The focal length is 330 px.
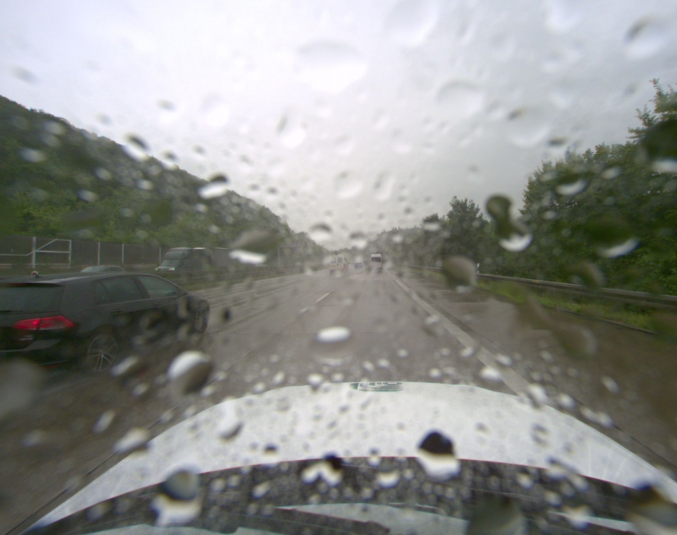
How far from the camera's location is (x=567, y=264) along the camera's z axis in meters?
14.8

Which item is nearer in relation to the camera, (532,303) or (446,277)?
(532,303)

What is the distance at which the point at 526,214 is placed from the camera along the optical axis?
1945cm

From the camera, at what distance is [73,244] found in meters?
42.9

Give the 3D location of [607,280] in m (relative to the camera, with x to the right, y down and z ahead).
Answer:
(11.43, 0.57, 12.79)

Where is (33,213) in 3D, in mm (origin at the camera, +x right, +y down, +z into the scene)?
(-33211, -5867, 39561)

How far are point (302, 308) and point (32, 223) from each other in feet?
143

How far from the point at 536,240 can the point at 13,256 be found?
155ft

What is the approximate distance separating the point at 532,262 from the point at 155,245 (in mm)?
56239

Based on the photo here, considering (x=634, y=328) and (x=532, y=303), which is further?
(x=532, y=303)

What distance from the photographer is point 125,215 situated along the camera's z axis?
6074 cm

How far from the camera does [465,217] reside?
39.7 m

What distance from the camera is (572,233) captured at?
1478 centimetres

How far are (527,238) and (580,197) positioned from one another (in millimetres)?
6358

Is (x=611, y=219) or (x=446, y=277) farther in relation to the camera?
(x=446, y=277)

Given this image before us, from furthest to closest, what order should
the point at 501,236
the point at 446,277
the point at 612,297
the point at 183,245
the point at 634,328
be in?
the point at 183,245
the point at 501,236
the point at 446,277
the point at 612,297
the point at 634,328

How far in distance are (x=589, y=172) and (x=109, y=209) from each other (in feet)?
224

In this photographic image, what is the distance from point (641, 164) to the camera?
435 inches

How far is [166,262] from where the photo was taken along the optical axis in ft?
195

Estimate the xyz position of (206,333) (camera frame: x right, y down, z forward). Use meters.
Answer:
(-2.77, 1.40, 7.39)

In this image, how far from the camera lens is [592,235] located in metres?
13.8

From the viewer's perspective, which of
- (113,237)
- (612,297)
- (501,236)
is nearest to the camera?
(612,297)

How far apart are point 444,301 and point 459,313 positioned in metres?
2.57
